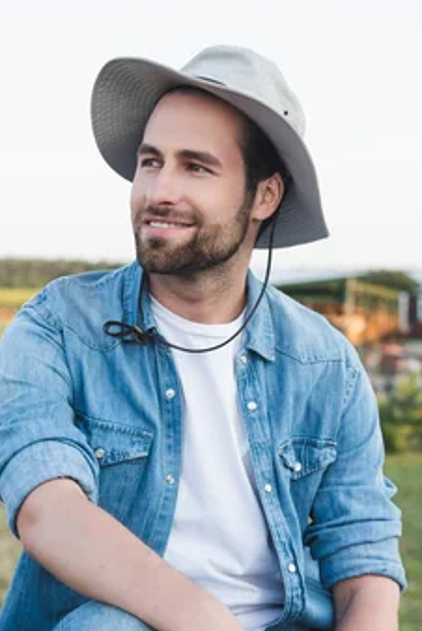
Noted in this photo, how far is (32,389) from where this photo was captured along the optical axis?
1.23 metres

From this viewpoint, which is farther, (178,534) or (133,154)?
(133,154)

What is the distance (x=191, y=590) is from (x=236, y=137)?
0.58 metres

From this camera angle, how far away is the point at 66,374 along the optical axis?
4.22 ft

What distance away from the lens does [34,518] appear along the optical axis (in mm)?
1144

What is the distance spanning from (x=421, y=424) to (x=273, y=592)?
26.5ft

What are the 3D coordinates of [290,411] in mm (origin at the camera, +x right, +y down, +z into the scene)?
(99, 120, 1403)

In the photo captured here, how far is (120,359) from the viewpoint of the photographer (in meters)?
1.33

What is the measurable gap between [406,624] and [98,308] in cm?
429

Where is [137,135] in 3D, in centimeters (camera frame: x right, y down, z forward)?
(-10, -24, 152)

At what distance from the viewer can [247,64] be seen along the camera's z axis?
1363mm

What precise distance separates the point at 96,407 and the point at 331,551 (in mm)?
345

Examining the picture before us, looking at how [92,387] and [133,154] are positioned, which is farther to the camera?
[133,154]

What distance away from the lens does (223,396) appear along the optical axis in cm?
138

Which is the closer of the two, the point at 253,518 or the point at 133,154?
the point at 253,518

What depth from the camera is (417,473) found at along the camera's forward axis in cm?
854

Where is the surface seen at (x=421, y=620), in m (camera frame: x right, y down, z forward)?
(1.01, 1.46, 5.30)

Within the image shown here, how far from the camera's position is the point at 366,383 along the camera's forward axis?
4.91ft

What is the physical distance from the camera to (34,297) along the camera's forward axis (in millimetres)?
1359

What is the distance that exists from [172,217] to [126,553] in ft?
1.43

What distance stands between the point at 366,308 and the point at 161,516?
9.47 meters
